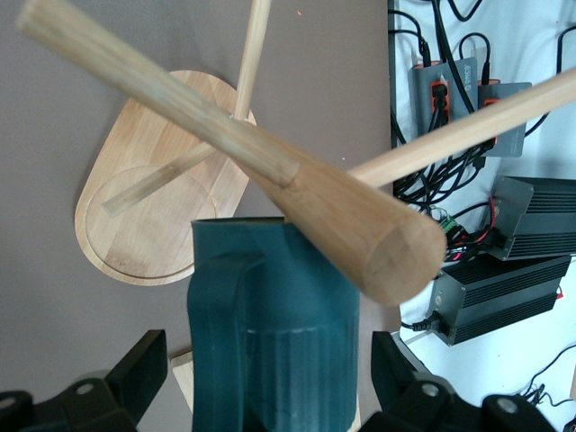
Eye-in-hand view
Would the cup at (279, 332) need a longer hook than the thick rack peg at (342, 216) to pull it in to the camera? Yes.
In a camera coordinate system whose z axis points into the scene, would the cup at (279, 332) sit at a lower z than the thick rack peg at (342, 216)? No.
